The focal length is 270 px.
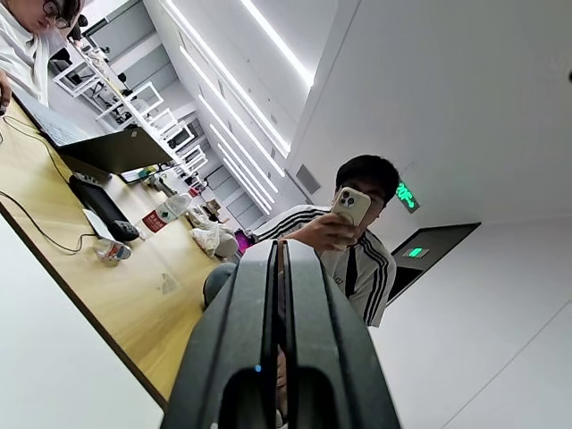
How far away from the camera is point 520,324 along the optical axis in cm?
127.4

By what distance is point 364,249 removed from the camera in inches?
39.05

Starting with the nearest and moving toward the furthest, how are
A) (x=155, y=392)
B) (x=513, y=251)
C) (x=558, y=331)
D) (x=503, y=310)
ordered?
1. (x=155, y=392)
2. (x=558, y=331)
3. (x=503, y=310)
4. (x=513, y=251)

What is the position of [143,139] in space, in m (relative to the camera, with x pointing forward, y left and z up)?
(0.837, 0.431, 0.282)

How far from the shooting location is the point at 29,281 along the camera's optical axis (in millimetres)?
353

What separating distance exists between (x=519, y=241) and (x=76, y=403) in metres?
2.338

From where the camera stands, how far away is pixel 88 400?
307mm

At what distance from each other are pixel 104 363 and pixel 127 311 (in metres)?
0.150

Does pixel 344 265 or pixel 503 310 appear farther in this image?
pixel 503 310

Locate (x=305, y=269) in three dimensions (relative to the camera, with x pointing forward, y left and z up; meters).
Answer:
(0.077, -0.006, -0.011)

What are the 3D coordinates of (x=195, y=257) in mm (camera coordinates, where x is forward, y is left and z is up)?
(1229, 401, -119)

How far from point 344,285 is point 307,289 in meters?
0.951

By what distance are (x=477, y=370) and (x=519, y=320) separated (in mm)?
335

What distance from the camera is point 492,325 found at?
1.380m

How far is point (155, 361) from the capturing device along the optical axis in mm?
471

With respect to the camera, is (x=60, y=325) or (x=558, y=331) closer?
(x=60, y=325)

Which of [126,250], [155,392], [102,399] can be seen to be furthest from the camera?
[126,250]

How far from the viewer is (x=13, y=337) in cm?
28.3

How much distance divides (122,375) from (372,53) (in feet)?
8.144

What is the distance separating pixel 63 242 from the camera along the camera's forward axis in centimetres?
48.1

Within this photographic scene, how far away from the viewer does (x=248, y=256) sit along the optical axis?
0.284ft

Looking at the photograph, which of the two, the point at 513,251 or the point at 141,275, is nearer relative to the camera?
the point at 141,275

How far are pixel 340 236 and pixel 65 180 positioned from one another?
695 millimetres
